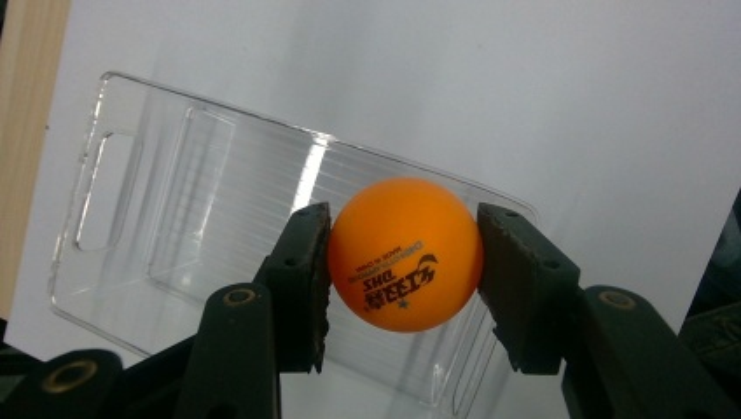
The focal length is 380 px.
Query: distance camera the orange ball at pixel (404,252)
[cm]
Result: 7.4
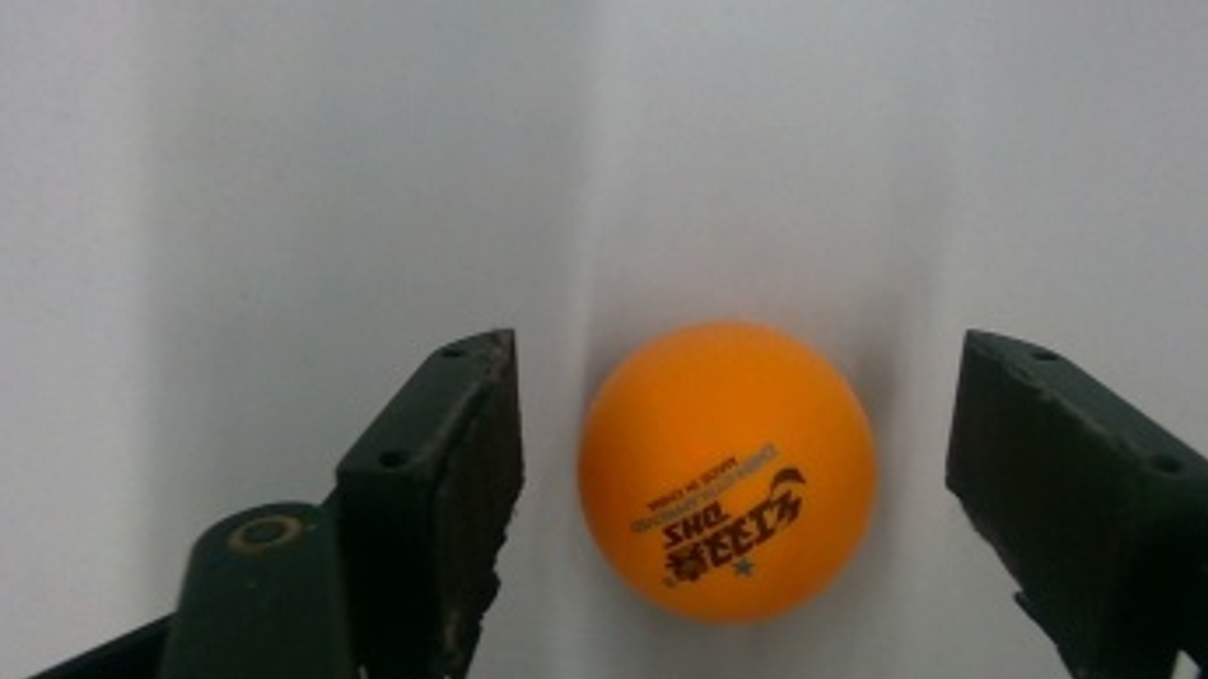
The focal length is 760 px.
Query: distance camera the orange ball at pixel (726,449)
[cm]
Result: 8.8
